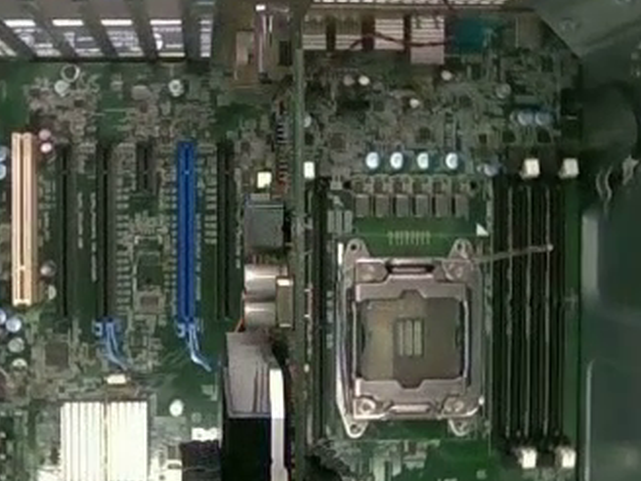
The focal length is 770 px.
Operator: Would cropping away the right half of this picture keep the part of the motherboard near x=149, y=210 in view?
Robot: yes
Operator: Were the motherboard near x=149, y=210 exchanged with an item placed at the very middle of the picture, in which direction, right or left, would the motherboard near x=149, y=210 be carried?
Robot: right
